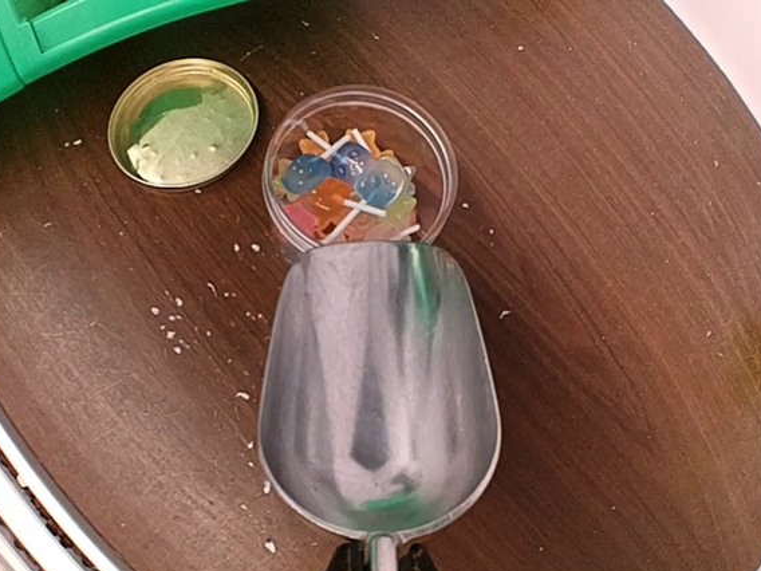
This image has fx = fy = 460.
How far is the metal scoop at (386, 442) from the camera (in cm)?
10.7
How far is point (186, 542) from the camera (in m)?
0.199
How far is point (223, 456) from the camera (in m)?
0.210
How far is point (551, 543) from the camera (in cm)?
24.2
